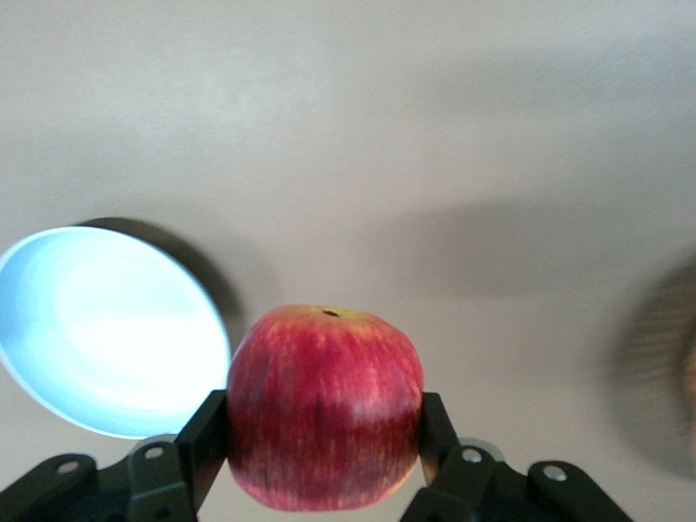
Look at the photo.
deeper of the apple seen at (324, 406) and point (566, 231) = point (566, 231)
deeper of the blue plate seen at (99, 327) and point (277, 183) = blue plate seen at (99, 327)
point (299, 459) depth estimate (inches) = 5.0
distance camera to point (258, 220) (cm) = 31.4
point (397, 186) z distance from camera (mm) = 297
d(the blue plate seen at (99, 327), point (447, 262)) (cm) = 29.3
